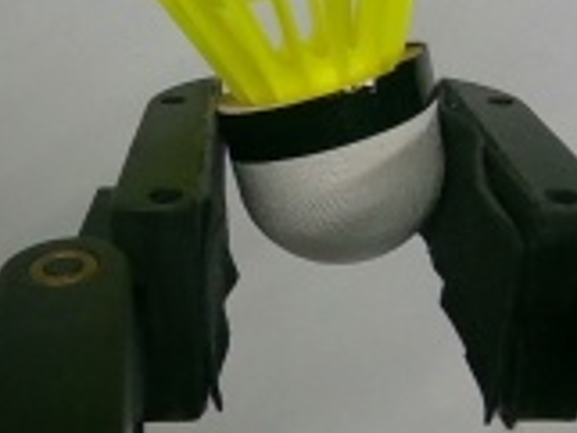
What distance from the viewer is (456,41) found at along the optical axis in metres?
0.213

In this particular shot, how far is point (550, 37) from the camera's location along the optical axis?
8.48 inches

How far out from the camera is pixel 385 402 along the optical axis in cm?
21.1

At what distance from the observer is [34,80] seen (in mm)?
205

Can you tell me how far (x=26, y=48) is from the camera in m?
0.205

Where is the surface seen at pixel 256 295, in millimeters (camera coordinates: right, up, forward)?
(-9, -21, 209)

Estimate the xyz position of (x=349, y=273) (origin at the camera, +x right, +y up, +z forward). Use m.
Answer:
(0.016, -0.015, 0.210)

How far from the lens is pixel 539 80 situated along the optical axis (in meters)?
0.215

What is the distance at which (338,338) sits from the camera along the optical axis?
0.210 metres

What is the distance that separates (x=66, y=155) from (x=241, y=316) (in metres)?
0.063

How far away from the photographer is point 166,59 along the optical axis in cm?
20.8

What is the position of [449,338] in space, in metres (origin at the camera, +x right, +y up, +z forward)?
(0.043, -0.033, 0.212)

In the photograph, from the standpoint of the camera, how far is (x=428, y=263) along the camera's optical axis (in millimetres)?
212
